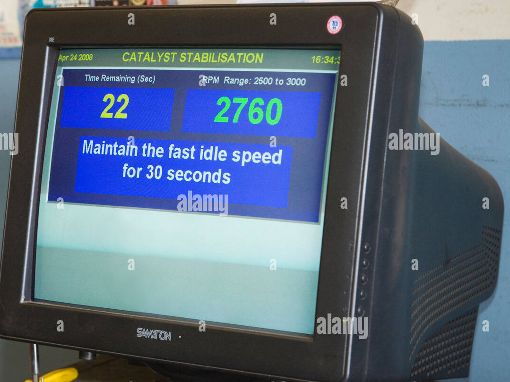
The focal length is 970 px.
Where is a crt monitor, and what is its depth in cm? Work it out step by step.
Location: (242, 194)
Opposite edges: (17, 139), (497, 257)
Span in pixels = sqrt((497 - 17)^2 + (257 - 139)^2) = 494 px
Real span: about 50.9 cm
Distance = focal length * real span / span in pixels = 970 * 50.9 / 494 = 99.9 cm
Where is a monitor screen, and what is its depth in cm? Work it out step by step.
Location: (188, 183)
Opposite edges: (38, 215), (328, 153)
Span in pixels = sqrt((328 - 38)^2 + (215 - 153)^2) = 297 px
Real span: about 30.8 cm
Distance = focal length * real span / span in pixels = 970 * 30.8 / 297 = 100.6 cm
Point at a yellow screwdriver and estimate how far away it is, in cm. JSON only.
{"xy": [46, 381], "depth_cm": 111.5}
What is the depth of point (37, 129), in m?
1.070
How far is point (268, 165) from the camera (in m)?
0.981
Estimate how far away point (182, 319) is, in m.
1.004
